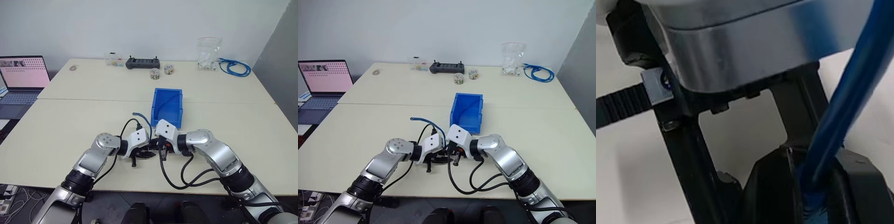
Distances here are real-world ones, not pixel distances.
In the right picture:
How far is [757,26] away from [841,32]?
17mm

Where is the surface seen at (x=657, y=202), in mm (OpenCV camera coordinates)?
(-33, 35, 166)

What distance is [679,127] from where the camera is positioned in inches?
4.89

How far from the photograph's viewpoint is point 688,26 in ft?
0.239

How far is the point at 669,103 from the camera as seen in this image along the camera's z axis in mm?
120

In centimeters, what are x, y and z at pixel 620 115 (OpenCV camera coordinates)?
(-3.6, 0.1, 12.7)

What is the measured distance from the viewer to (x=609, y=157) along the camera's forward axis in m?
0.176

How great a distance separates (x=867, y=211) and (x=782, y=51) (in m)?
0.032

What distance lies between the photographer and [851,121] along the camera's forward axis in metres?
0.071

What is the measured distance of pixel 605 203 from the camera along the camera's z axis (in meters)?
0.167

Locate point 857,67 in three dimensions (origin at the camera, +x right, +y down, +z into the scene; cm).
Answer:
(1.6, -0.6, 6.2)

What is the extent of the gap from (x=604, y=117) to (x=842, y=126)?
0.261ft

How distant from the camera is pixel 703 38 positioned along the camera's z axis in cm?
7.4

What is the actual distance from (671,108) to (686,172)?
0.063 feet

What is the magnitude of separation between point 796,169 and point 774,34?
2.7 centimetres

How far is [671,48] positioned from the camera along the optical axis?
0.078 m

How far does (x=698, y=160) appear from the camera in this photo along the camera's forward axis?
125mm
